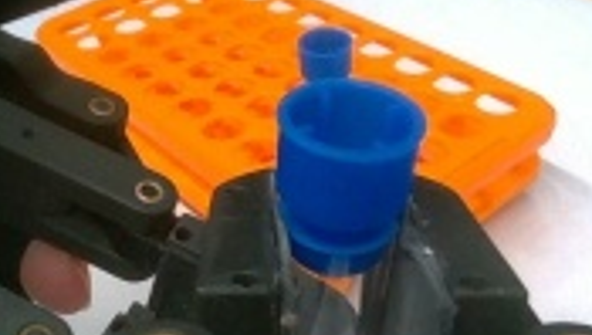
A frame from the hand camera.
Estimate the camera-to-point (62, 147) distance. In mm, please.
137 mm
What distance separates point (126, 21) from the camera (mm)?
391 mm
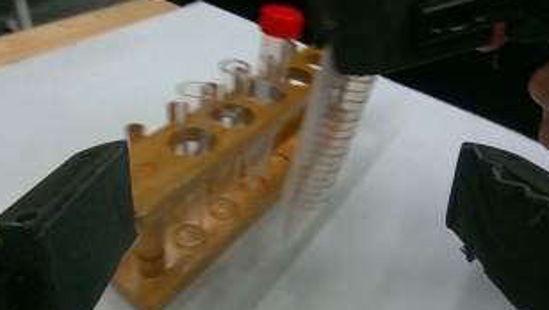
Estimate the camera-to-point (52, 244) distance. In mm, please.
62 mm
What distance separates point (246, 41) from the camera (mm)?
460 mm
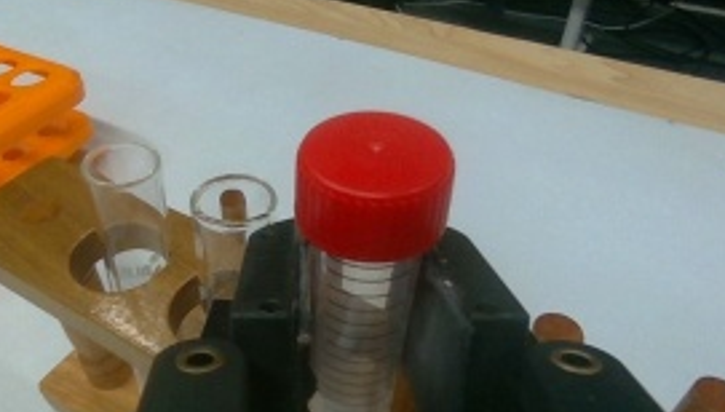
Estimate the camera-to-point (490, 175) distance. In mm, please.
288 mm
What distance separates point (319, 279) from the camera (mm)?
75 mm
